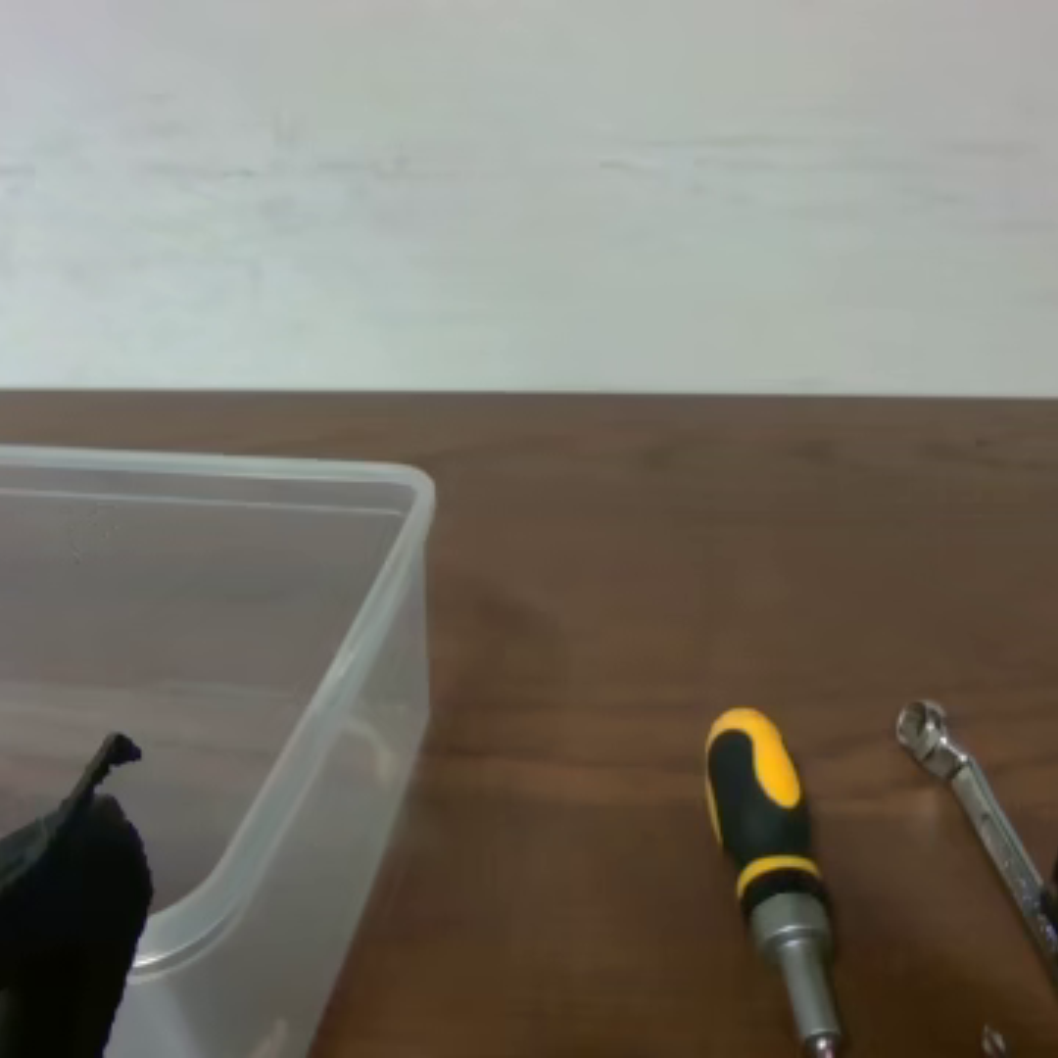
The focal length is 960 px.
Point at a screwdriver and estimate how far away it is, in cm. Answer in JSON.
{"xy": [753, 783], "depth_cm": 28.9}
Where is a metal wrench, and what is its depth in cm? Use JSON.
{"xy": [924, 733], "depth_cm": 33.9}
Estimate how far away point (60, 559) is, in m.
0.309
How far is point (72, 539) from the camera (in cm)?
30.4
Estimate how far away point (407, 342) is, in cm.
61.0
